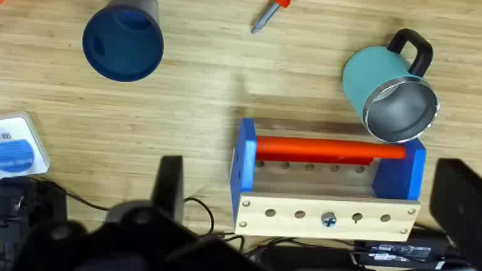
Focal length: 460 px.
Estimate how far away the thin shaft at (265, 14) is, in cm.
60.2
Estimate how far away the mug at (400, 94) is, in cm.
62.0
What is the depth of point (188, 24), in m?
0.62
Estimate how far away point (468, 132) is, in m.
0.74
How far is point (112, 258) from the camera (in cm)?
11.1
